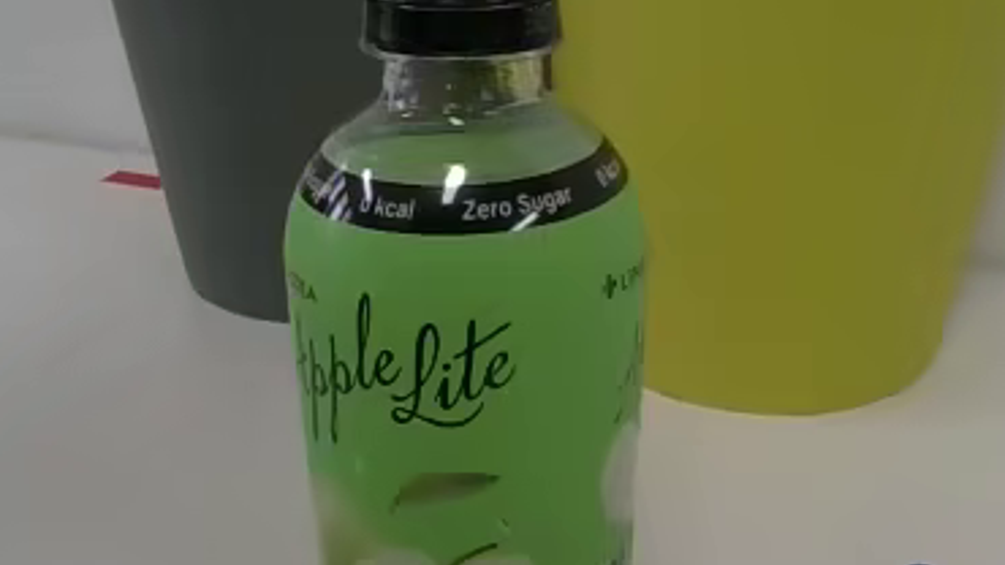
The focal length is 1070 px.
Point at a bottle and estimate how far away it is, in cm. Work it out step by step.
Pixel: (468, 435)
Opposite edges: (302, 408), (639, 408)
Span in the image = 639 - 302 = 337 px
Physical span ≈ 5.9 cm
Depth = focal length × physical span / span in the image = 1070 × 5.9 / 337 = 18.7 cm
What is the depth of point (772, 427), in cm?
40.5
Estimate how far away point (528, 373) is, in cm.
16.8
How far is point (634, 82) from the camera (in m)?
0.367
